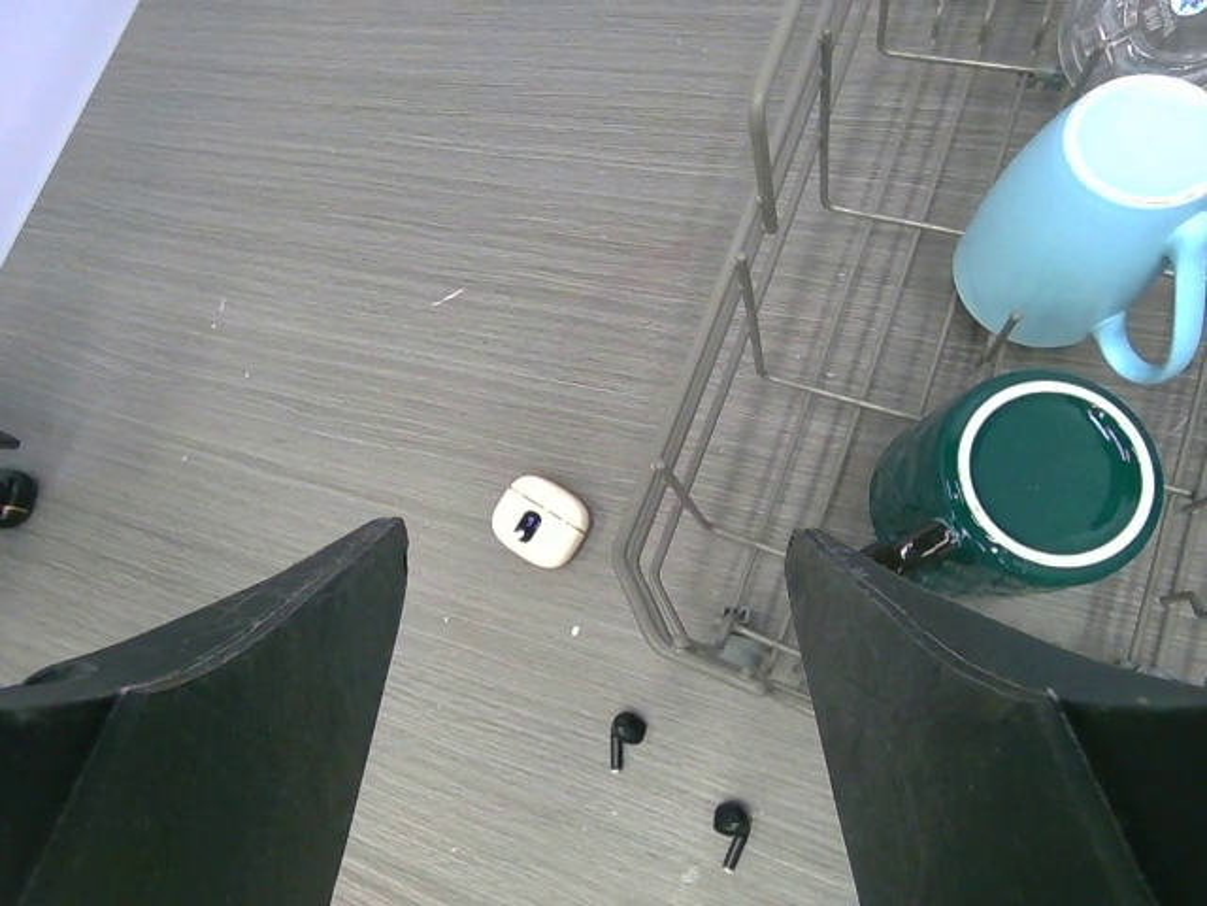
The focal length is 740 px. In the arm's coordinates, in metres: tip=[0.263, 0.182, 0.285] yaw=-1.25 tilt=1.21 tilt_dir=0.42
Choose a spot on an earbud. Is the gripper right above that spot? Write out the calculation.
Earbud: pixel (627, 725)
Spot straight below the gripper: (729, 642)
Error right in the picture ≈ -0.055 m
Error up in the picture ≈ -0.043 m
Picture right, in the arm's axes = (cos(yaw), sin(yaw)) = (cos(-1.25), sin(-1.25)) = (0.315, -0.949)
Picture up, in the arm's axes = (-sin(yaw), cos(yaw)) = (0.949, 0.315)
Move = error right · picture right + error up · picture up = -0.055 · (0.315, -0.949) + (-0.043) · (0.949, 0.315) = (-0.058, 0.039) m
New position = tip + move = (0.263, 0.182) + (-0.058, 0.039) = (0.205, 0.221) m
Length of the move = √((-0.058)² + 0.039²) = 0.070 m
Lined up (within 0.02 m)? 0.070 ≥ 0.02, so no
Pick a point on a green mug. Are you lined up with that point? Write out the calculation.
Green mug: pixel (1028, 486)
Spot straight below the gripper: (729, 642)
Error right in the picture ≈ 0.123 m
Error up in the picture ≈ 0.044 m
Picture right, in the arm's axes = (cos(yaw), sin(yaw)) = (cos(-1.25), sin(-1.25)) = (0.315, -0.949)
Picture up, in the arm's axes = (-sin(yaw), cos(yaw)) = (0.949, 0.315)
Move = error right · picture right + error up · picture up = 0.123 · (0.315, -0.949) + 0.044 · (0.949, 0.315) = (0.081, -0.103) m
New position = tip + move = (0.263, 0.182) + (0.081, -0.103) = (0.344, 0.079) m
Length of the move = √(0.081² + (-0.103)²) = 0.131 m
Lined up (within 0.02 m)? 0.131 ≥ 0.02, so no
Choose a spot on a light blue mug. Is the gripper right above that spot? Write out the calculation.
Light blue mug: pixel (1100, 202)
Spot straight below the gripper: (729, 642)
Error right in the picture ≈ 0.161 m
Error up in the picture ≈ 0.147 m
Picture right, in the arm's axes = (cos(yaw), sin(yaw)) = (cos(-1.25), sin(-1.25)) = (0.315, -0.949)
Picture up, in the arm's axes = (-sin(yaw), cos(yaw)) = (0.949, 0.315)
Move = error right · picture right + error up · picture up = 0.161 · (0.315, -0.949) + 0.147 · (0.949, 0.315) = (0.190, -0.106) m
New position = tip + move = (0.263, 0.182) + (0.190, -0.106) = (0.453, 0.076) m
Length of the move = √(0.190² + (-0.106)²) = 0.218 m
Lined up (within 0.02 m)? 0.218 ≥ 0.02, so no
